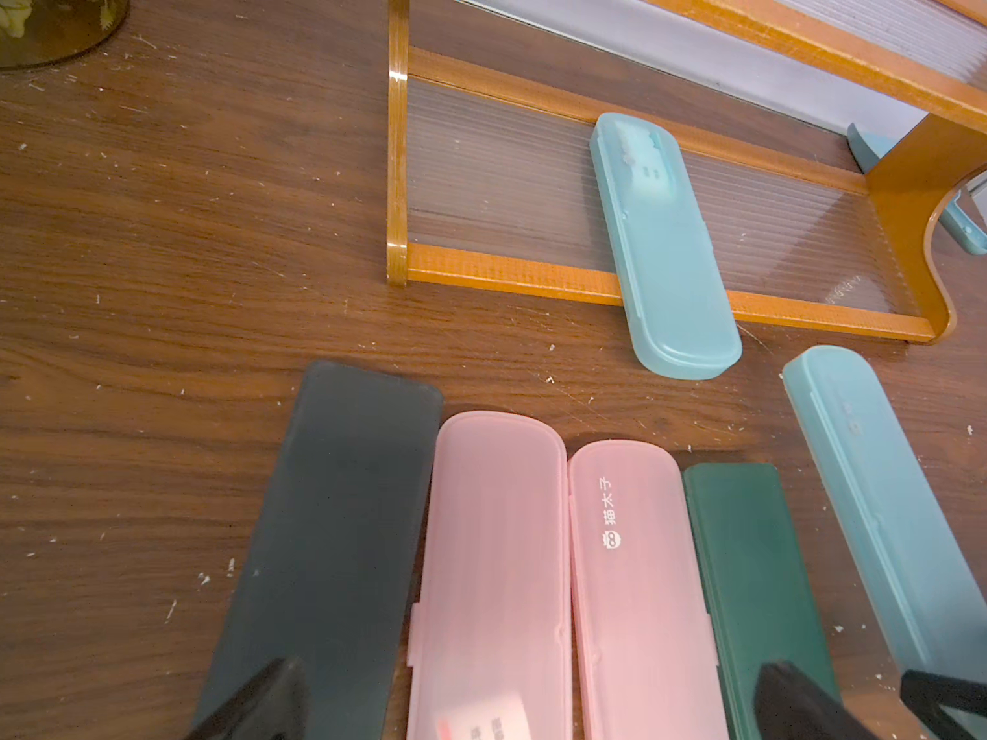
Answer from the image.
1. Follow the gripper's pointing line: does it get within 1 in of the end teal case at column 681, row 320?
no
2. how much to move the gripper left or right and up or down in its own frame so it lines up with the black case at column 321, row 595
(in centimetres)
left 9.4 cm and down 5.7 cm
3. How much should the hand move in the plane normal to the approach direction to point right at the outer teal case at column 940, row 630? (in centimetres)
right 20.9 cm and down 10.8 cm
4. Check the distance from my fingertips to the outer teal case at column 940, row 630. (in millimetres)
254 mm
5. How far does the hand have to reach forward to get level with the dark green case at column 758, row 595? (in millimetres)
120 mm
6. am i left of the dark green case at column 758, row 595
yes
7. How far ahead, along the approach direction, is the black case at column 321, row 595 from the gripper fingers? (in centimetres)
7.0 cm
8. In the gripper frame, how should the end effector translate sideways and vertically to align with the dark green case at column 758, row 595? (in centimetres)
right 12.4 cm and down 11.1 cm
